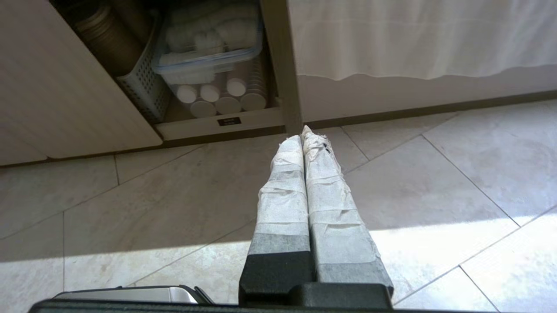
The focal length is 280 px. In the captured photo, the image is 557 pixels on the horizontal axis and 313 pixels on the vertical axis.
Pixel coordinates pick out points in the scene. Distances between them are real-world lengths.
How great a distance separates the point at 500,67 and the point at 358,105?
0.360 metres

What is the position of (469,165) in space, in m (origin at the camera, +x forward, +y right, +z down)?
(0.775, 0.540, 0.020)

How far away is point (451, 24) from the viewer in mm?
608

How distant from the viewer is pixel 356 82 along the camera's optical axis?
29.63 inches

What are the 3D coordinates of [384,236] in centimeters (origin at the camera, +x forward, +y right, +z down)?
(70.2, 26.9, 20.0)

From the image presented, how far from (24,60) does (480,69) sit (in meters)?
1.112

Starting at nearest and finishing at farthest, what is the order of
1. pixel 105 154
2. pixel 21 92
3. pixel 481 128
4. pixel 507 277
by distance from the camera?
pixel 507 277 < pixel 21 92 < pixel 481 128 < pixel 105 154

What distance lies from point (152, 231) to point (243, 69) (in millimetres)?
536

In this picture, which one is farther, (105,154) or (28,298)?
(105,154)

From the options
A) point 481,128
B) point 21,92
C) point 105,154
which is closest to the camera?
point 21,92

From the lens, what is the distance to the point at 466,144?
0.812m

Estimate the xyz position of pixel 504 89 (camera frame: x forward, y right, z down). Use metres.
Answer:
(0.803, 0.664, -0.202)

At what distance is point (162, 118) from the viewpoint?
3.090ft

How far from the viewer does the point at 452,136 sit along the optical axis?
0.835 m

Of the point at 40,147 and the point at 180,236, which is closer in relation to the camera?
the point at 180,236

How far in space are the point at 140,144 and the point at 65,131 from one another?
214 millimetres

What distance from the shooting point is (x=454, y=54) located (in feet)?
2.200

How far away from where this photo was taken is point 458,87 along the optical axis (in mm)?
785

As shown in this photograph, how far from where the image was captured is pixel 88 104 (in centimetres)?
76.2

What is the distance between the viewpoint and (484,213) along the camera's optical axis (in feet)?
2.288

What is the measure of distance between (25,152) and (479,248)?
1393 millimetres

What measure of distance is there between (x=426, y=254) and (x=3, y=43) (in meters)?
1.075
